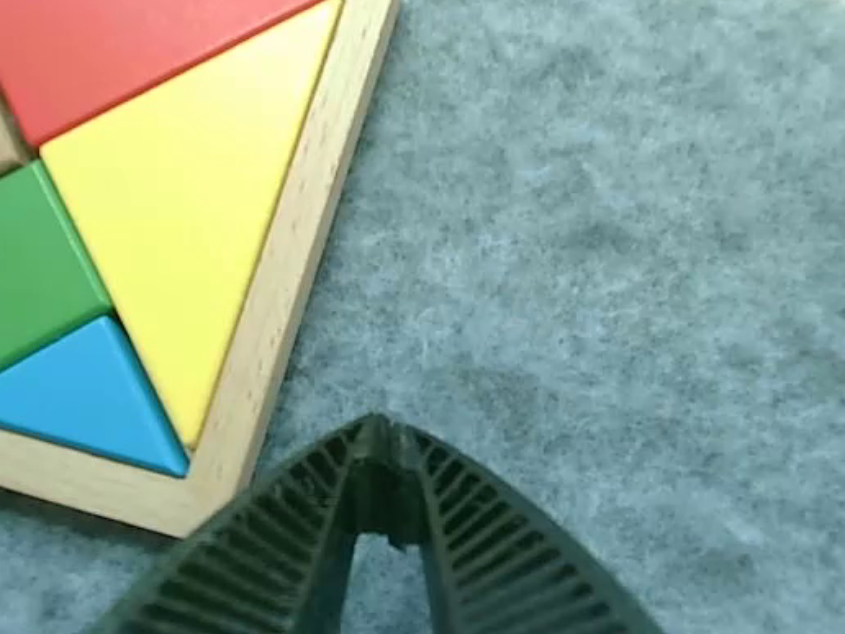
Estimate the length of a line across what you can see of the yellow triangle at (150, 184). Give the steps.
Real size ≈ 4.6 cm
Edges: (41, 148), (267, 223)
Size in the image = √((267 − 41)² + (223 − 148)²) = 238 px
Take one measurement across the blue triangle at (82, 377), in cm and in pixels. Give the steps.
Real size ≈ 2.3 cm
Edges: (64, 445), (99, 319)
Size in the image = √((99 − 64)² + (445 − 319)²) = 131 px
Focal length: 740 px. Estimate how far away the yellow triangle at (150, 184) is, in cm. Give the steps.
Depth = focal length × real size / size in the image = 740 × 4.6 / 238 = 14.3 cm
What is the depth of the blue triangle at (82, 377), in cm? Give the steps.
Depth = focal length × real size / size in the image = 740 × 2.3 / 131 = 13.0 cm
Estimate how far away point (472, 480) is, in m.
0.110
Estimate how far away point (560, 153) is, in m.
0.150
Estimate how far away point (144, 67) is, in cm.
14.5
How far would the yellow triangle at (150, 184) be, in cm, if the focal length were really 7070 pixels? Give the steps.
Depth = focal length × real size / size in the image = 7070 × 4.6 / 238 = 136.6 cm
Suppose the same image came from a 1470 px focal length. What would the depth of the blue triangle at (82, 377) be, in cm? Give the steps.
Depth = focal length × real size / size in the image = 1470 × 2.3 / 131 = 25.8 cm
